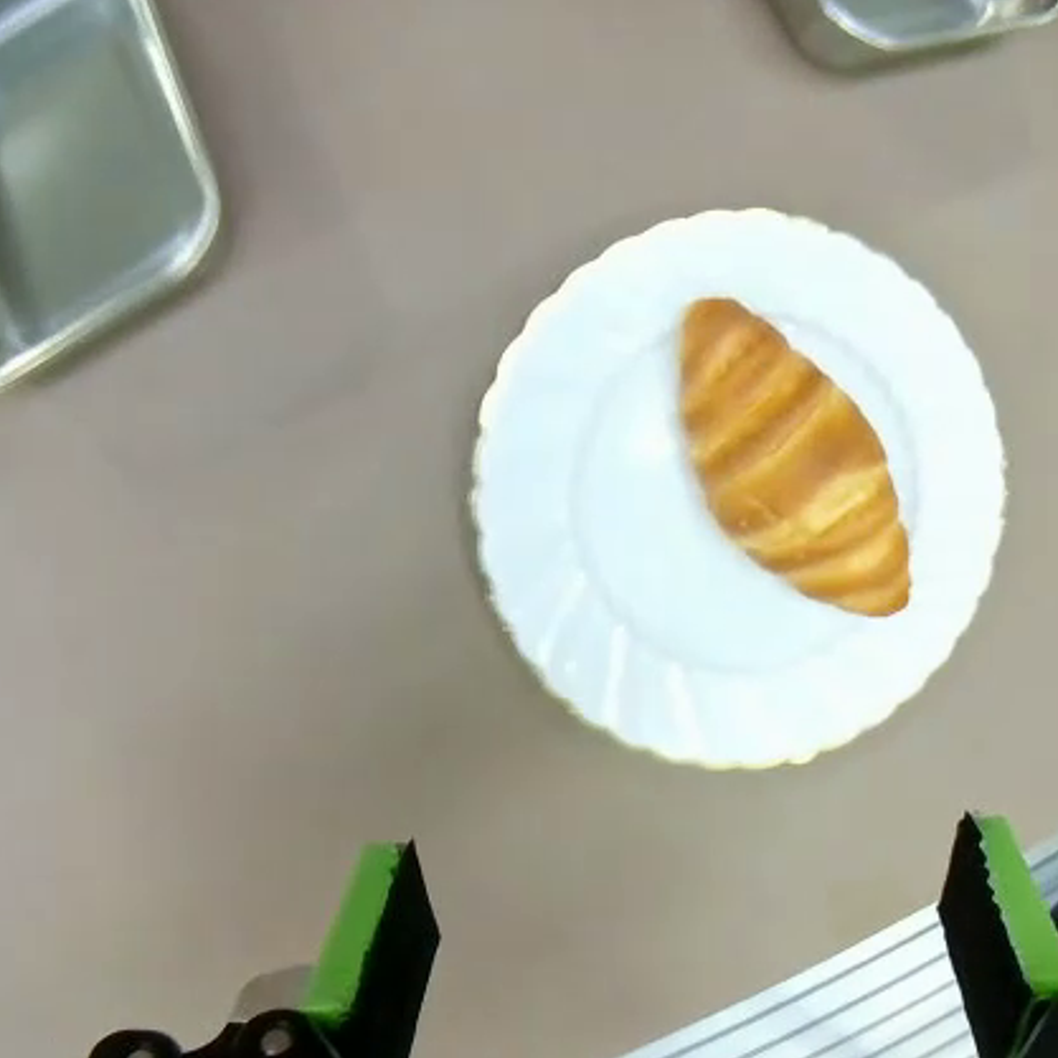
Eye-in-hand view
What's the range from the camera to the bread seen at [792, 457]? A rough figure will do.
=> 33 centimeters.
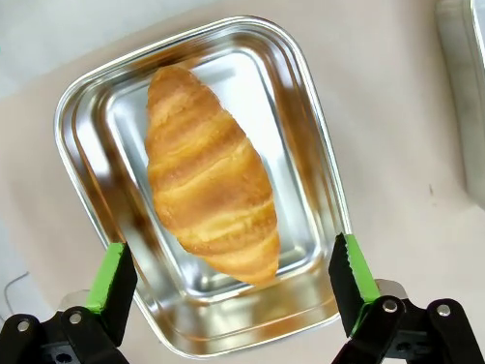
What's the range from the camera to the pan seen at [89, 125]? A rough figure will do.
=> 19 centimeters.
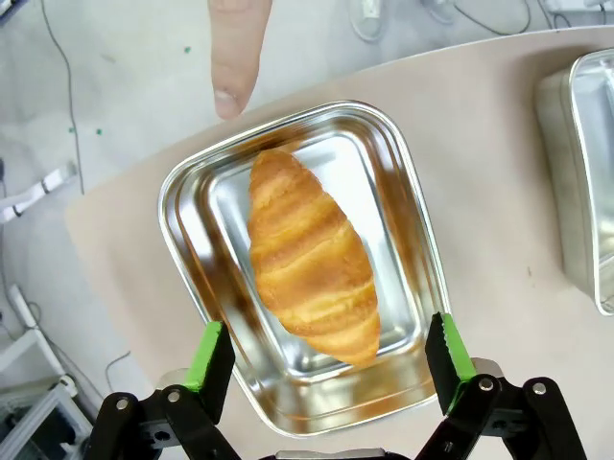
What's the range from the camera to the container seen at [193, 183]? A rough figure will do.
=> 19 centimeters.
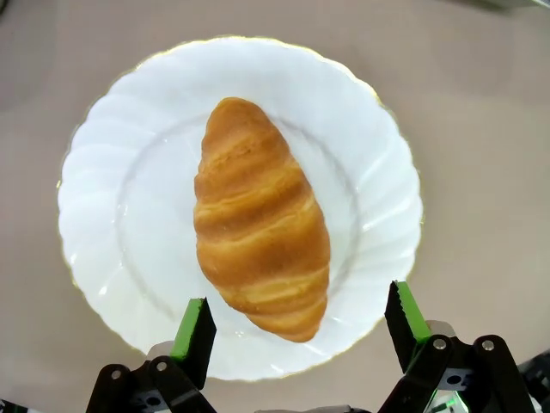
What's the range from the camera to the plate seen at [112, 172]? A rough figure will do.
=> 15 centimeters.
